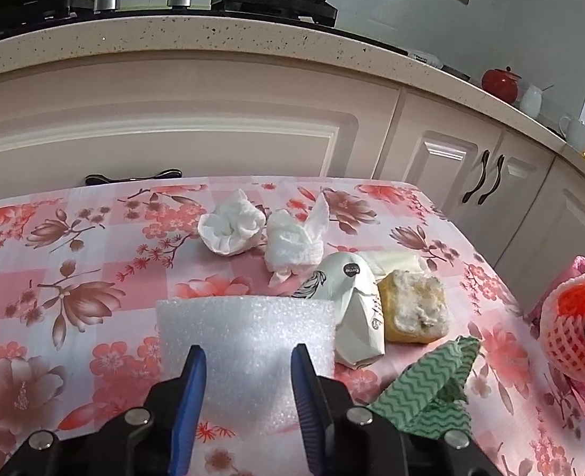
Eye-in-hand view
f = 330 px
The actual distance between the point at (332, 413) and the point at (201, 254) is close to 23.5 centimeters.
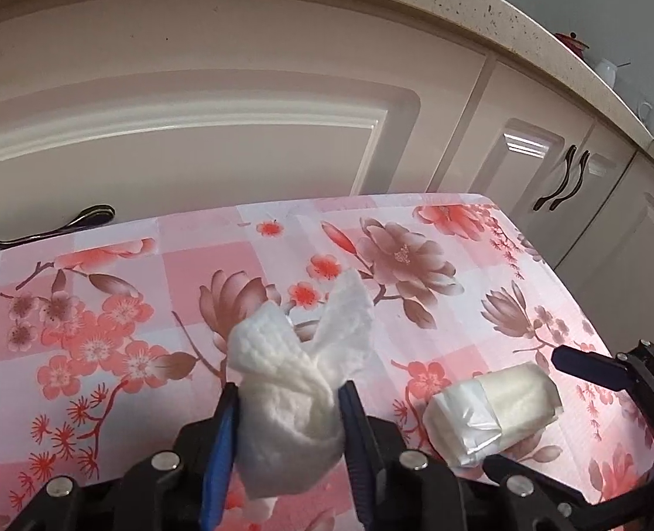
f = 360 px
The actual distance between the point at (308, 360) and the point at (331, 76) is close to 20.7 centimeters.
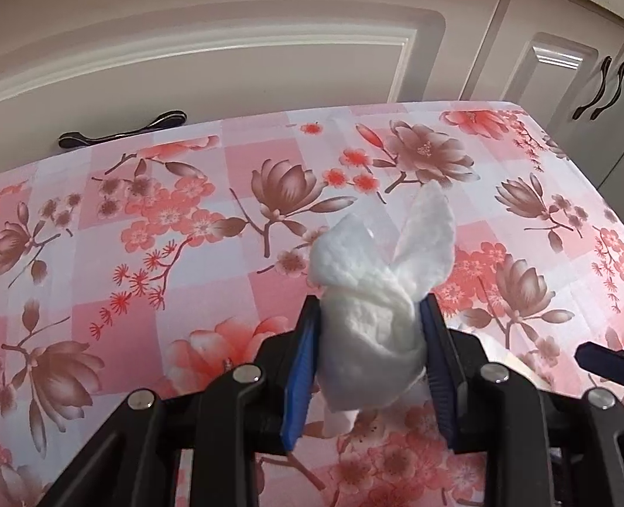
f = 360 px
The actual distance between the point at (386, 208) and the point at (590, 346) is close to 16.1 centimeters.
